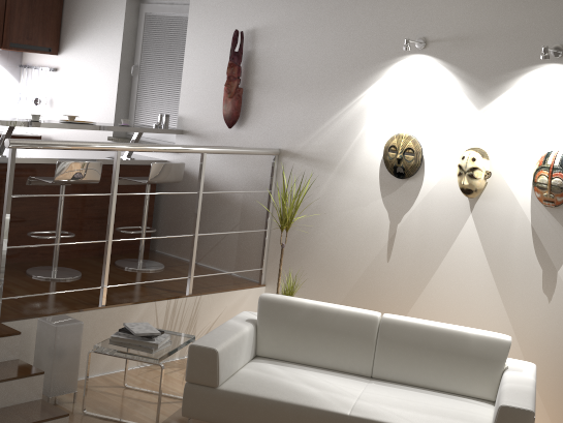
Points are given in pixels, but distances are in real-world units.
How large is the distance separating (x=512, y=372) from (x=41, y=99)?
5.73 metres

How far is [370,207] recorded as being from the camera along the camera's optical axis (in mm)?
6344

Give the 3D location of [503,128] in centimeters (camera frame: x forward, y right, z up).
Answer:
(565, 140, 52)

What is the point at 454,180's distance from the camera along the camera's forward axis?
5898mm

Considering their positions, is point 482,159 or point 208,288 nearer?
point 482,159

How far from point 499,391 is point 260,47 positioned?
134 inches

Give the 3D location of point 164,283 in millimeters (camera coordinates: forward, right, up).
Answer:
(6672, -849, -519)

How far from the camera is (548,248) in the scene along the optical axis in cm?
549

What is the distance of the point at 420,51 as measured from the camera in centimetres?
603

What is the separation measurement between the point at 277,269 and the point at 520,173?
2.13m

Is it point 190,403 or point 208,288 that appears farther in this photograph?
point 208,288

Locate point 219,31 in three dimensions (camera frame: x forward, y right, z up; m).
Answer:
(7.28, -0.50, 1.46)

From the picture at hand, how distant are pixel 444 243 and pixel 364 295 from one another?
2.49ft

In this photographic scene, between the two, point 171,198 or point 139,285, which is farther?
point 171,198

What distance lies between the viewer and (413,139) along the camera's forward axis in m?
6.06

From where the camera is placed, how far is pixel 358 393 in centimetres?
488

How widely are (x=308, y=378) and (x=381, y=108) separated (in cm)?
210

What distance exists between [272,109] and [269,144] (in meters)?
0.27

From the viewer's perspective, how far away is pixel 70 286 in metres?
6.27

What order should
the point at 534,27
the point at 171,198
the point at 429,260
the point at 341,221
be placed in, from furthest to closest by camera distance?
the point at 171,198 → the point at 341,221 → the point at 429,260 → the point at 534,27

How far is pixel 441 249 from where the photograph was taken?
5.98m

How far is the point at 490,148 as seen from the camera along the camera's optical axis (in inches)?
225

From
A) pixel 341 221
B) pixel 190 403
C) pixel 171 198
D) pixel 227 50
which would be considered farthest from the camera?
pixel 171 198
